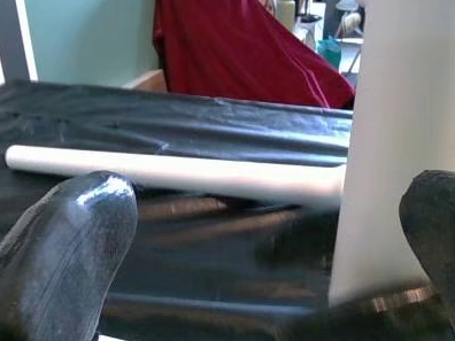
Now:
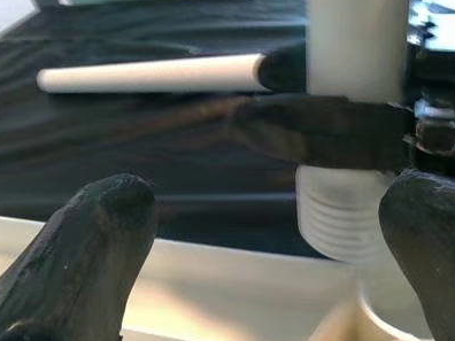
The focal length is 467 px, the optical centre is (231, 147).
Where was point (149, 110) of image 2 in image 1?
hidden
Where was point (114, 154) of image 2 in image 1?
hidden
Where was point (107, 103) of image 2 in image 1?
hidden
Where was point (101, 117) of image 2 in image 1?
hidden
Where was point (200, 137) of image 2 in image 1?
[169, 235]
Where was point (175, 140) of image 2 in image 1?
[143, 236]
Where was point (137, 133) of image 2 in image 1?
hidden
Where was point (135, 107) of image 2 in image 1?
hidden
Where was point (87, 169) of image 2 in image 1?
hidden
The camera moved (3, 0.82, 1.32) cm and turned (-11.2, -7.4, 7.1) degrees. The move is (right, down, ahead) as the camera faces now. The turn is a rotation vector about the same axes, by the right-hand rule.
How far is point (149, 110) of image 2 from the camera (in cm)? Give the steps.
Same point in image 1: hidden, so can't triangulate
Estimated depth ≈ 45.0 cm
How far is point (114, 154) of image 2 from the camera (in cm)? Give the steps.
Same point in image 1: hidden, so can't triangulate
Estimated depth ≈ 39.6 cm
